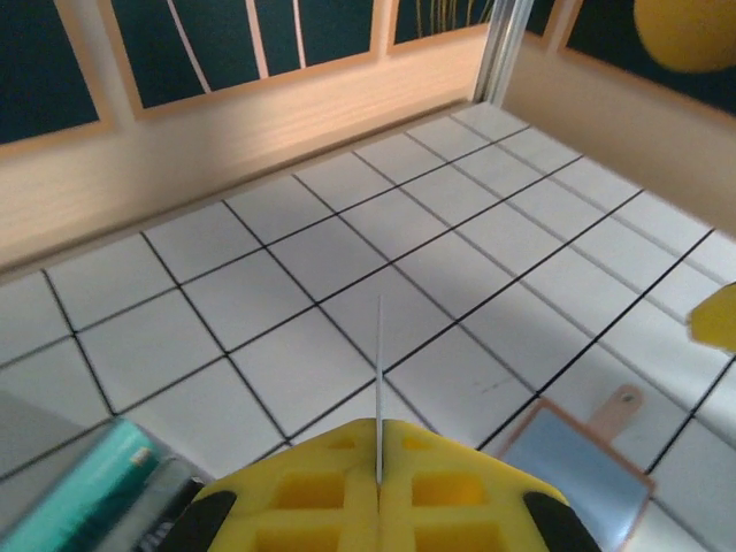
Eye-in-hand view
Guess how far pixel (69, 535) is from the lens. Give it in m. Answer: 0.259 m
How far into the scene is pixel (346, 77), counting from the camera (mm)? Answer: 612 mm
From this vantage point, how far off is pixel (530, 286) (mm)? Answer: 495 mm
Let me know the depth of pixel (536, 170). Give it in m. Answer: 0.651 m
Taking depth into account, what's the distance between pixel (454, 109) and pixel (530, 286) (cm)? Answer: 40.8 cm
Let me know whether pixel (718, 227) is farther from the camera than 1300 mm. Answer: no
